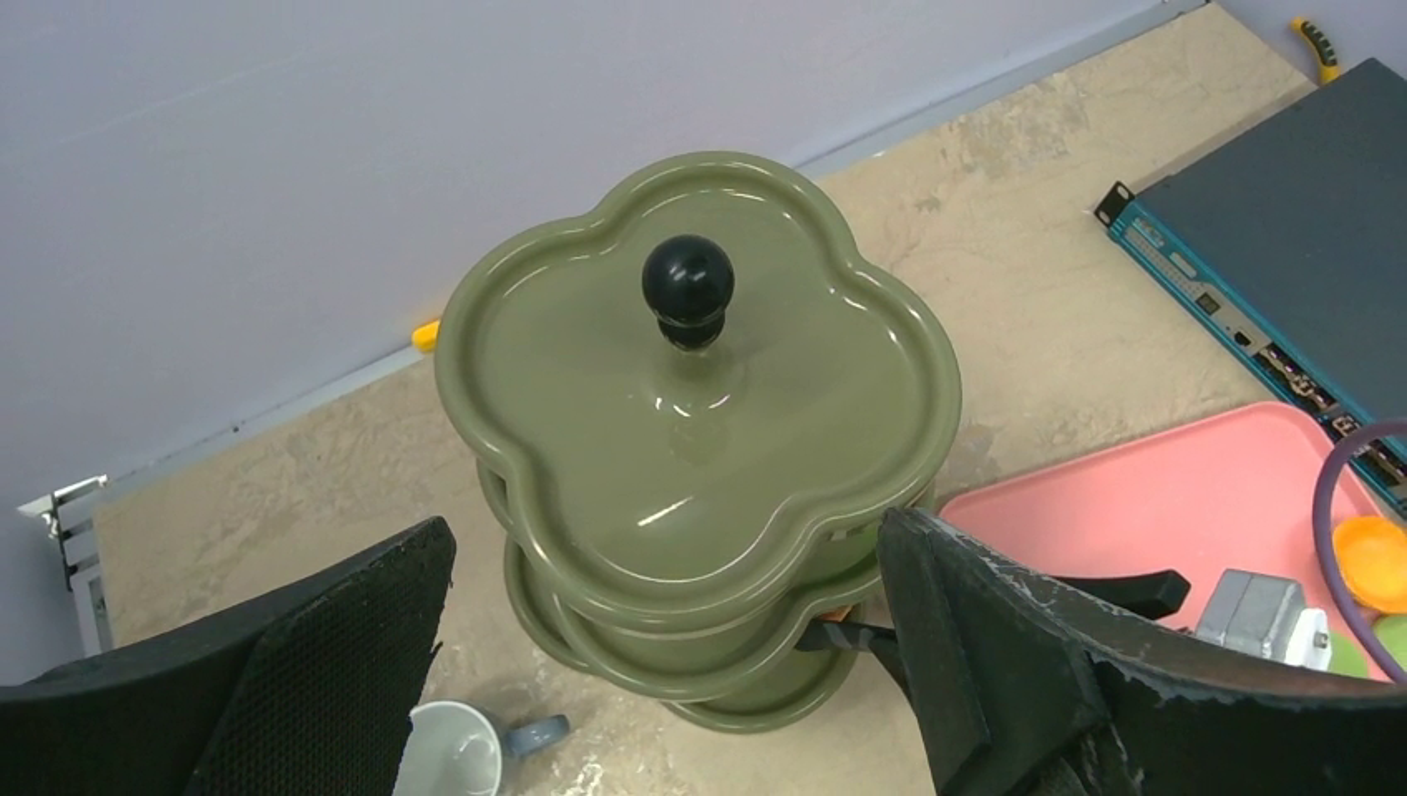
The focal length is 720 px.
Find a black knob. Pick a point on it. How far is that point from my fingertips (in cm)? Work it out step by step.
Where the fingertips would meet: at (676, 526), depth ≈ 14.8 cm
Black knob: at (686, 281), depth ≈ 21.9 cm
Ahead = object depth − fingertip depth = 21.9 − 14.8 = 7.1 cm
Right of the fingertips ≈ -0.1 cm
Down from the fingertips ≈ -6.3 cm
Total distance = √(ahead² + right² + down²) = √(7.1² + (-0.1)² + (-6.3)²) = 9.5 cm
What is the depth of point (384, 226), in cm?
49.1
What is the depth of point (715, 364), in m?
0.285
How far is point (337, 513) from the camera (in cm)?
51.7
